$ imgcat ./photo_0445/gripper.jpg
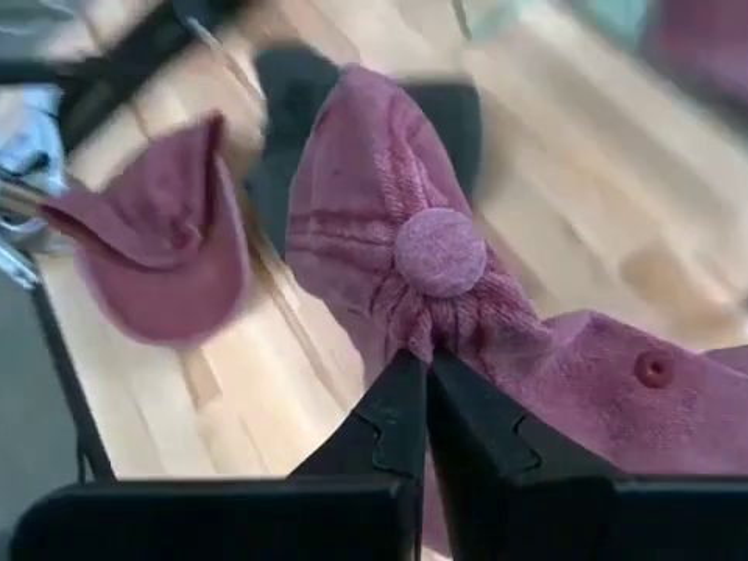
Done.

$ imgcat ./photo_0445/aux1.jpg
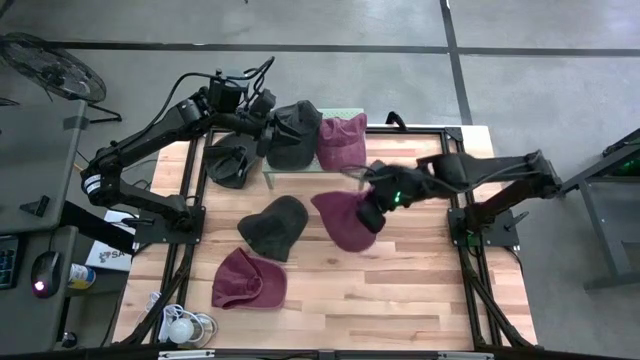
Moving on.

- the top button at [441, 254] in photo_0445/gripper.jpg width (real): 2.2 centimeters
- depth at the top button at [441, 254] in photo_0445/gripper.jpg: 11.1 centimeters
